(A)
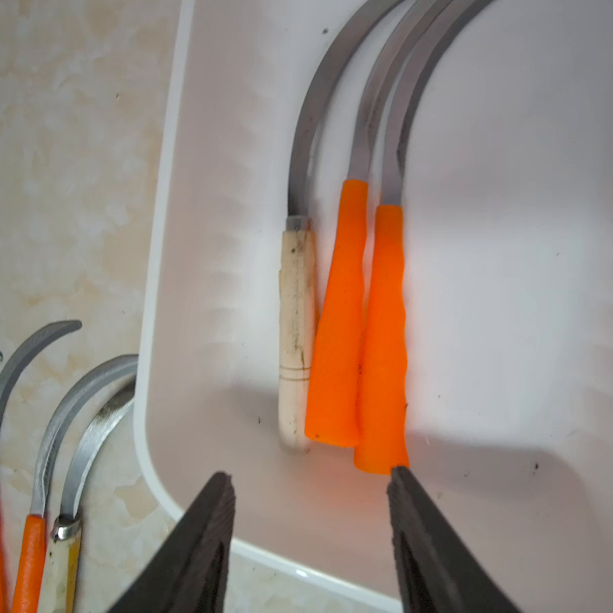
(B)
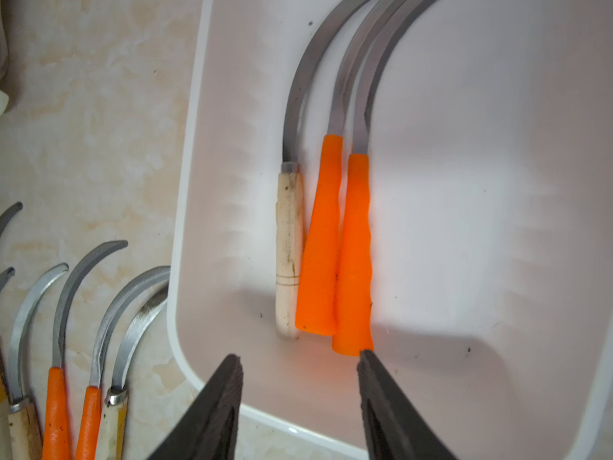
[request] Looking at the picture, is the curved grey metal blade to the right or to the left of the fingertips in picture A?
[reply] Left.
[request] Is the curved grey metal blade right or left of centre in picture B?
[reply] Left.
